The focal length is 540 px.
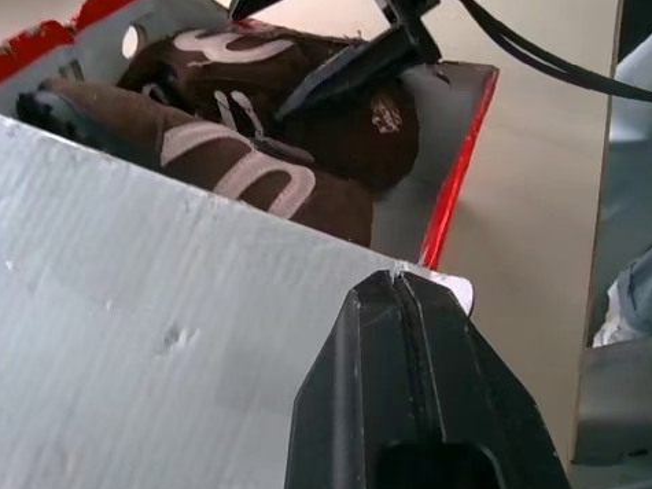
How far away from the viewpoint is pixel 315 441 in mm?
60

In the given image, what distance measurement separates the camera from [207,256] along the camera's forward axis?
138 millimetres

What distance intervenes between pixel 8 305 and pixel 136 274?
0.03 m

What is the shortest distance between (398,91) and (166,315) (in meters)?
0.17

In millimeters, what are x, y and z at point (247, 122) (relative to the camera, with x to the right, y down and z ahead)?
(-35, -54, 245)

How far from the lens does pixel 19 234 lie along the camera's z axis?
0.15m

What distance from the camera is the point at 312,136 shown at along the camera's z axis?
0.26m

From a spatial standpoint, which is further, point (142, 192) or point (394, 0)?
point (394, 0)

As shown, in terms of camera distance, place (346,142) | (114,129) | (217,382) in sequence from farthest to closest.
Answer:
(346,142), (114,129), (217,382)

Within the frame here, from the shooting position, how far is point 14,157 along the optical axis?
0.512 feet

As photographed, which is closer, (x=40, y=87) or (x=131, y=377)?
(x=131, y=377)

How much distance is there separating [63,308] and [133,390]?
2.9cm

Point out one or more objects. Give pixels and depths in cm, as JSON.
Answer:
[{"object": "shoes", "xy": [268, 120], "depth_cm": 24.8}]

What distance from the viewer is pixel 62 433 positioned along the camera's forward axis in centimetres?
12.8

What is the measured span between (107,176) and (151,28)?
150mm

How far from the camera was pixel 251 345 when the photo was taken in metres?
0.13

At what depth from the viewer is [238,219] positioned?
0.14m

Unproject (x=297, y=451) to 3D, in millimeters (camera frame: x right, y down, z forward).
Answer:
(-3, 23, 60)
